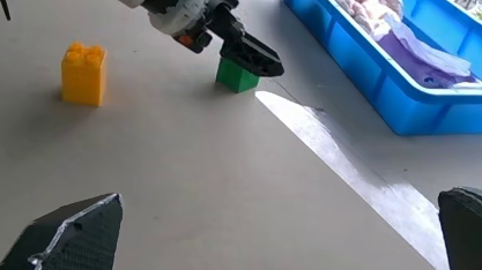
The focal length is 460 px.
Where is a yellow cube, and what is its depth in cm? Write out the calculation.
Position in the image: (83, 64)
Edge pixels: (83, 46), (83, 103)
Apparent size = 103 - 46 = 57 px
True size ≈ 4.5 cm
Distance = focal length * true size / apparent size = 460 * 4.5 / 57 = 36.3 cm
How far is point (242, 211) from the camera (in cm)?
32.1
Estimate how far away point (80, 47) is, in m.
0.360
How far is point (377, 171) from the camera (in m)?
0.390
